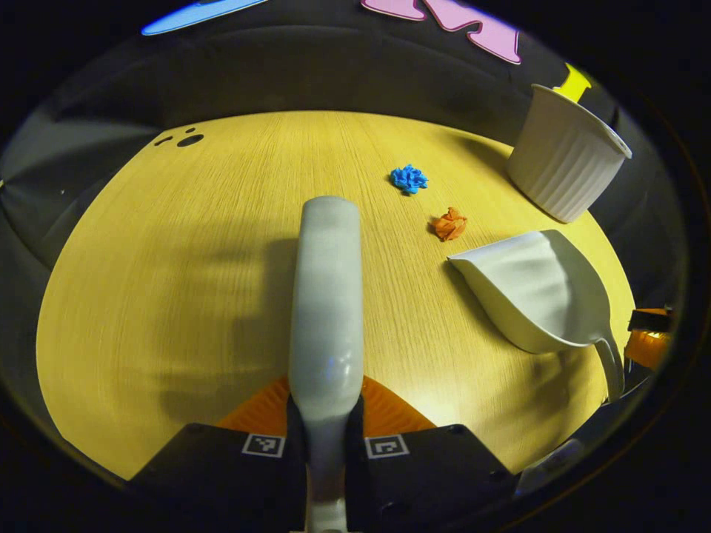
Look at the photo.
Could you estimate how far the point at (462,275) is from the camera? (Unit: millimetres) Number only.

226

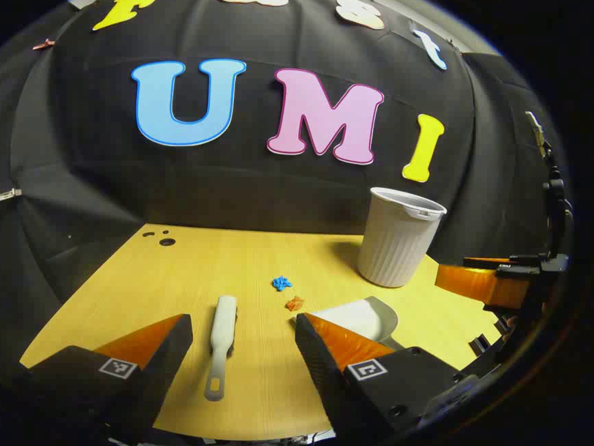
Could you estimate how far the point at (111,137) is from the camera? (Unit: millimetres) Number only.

431

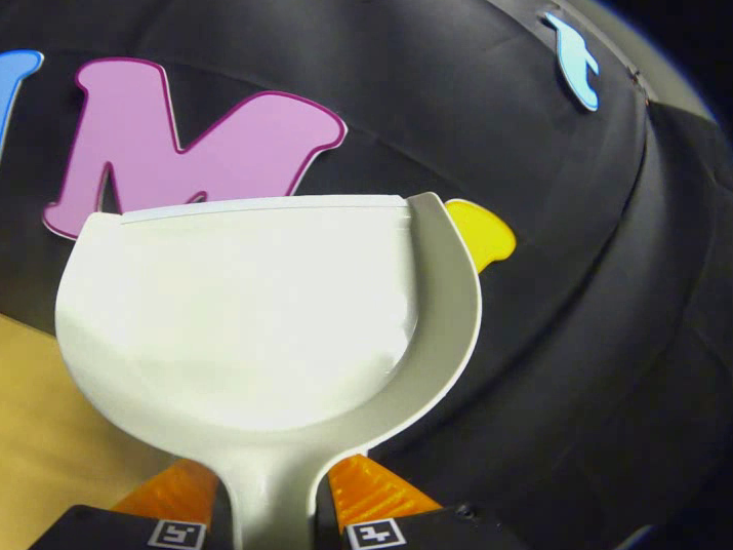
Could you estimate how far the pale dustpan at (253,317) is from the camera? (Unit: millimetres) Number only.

155

